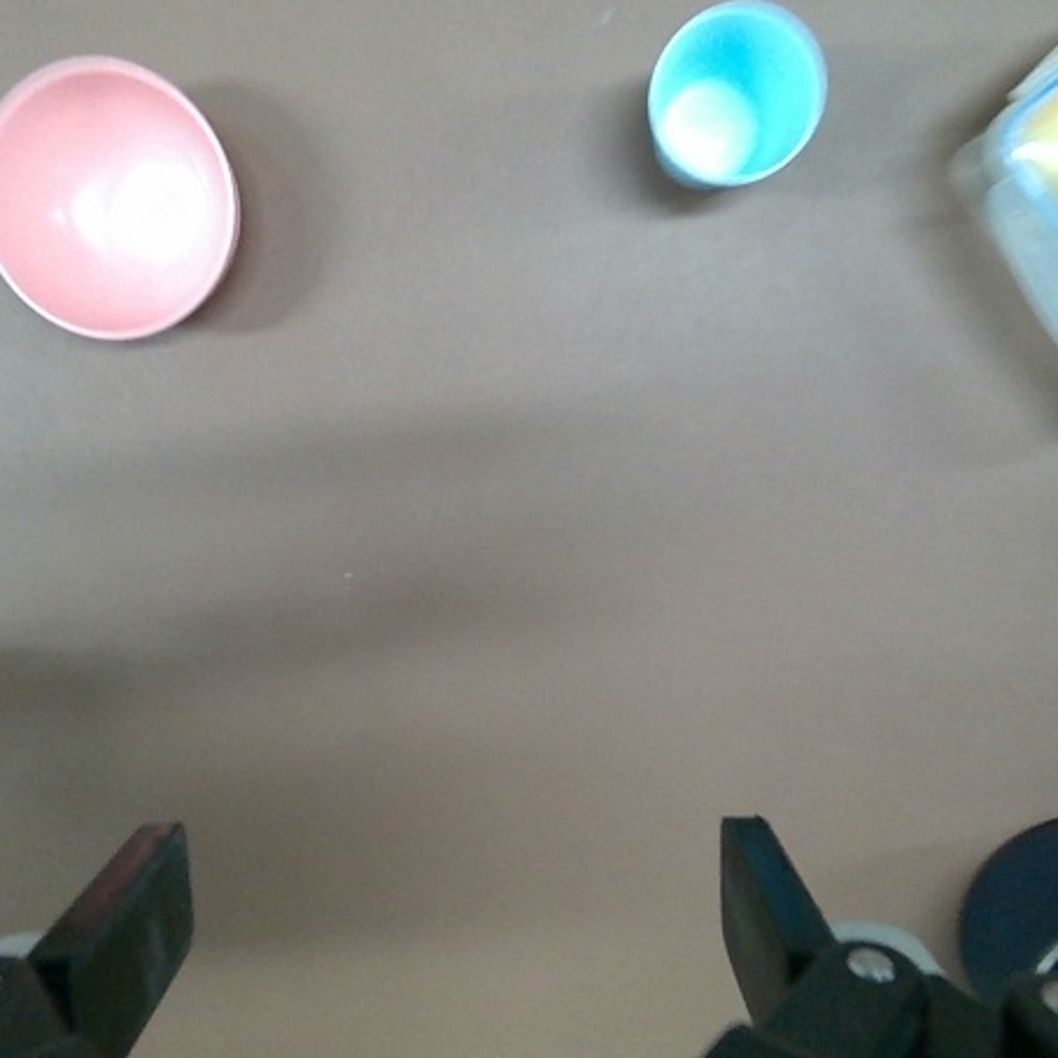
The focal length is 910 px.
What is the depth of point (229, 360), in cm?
51.7
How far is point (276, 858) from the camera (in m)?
0.580
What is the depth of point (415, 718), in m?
0.554
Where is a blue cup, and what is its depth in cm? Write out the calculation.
Location: (737, 89)
Endpoints: (737, 1), (737, 185)
Size in the image = 185 - 1 = 184 px
Real size ≈ 8.8 cm
Depth = focal length × real size / size in the image = 910 × 8.8 / 184 = 43.5 cm
